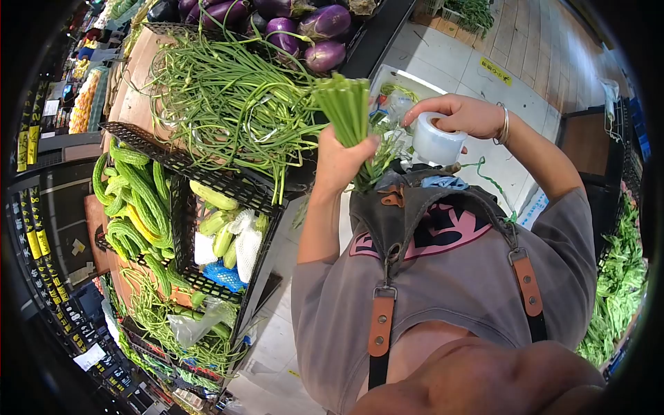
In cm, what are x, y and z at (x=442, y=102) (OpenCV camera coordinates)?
(14.4, -14.4, 22.7)

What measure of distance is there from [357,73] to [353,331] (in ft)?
3.706

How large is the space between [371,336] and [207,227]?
0.564 m

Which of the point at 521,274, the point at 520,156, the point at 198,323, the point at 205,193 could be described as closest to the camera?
the point at 521,274

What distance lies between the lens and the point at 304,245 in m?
0.356

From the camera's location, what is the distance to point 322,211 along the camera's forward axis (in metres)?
0.307

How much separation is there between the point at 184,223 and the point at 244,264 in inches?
10.49

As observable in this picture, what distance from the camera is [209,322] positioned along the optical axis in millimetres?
668

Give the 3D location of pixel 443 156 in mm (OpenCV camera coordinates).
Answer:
(142, -72, 244)

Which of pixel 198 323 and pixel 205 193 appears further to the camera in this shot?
pixel 198 323

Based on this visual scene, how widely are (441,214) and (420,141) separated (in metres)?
0.098

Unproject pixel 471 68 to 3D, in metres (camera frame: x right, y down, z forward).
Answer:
(1.024, -1.064, 1.064)

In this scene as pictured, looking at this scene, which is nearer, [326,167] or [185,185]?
[326,167]

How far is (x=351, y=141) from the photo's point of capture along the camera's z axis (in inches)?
9.76

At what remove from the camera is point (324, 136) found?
26.0 centimetres

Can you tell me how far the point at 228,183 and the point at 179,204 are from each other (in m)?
0.196

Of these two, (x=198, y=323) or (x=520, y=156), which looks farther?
(x=198, y=323)

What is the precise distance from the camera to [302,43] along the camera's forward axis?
362 millimetres

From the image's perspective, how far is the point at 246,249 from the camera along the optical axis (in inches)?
23.52

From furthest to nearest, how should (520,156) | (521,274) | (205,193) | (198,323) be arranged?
(198,323) → (205,193) → (520,156) → (521,274)

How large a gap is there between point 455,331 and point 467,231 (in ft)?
0.380

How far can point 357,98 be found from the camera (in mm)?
196

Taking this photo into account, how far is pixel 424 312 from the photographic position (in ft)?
0.567
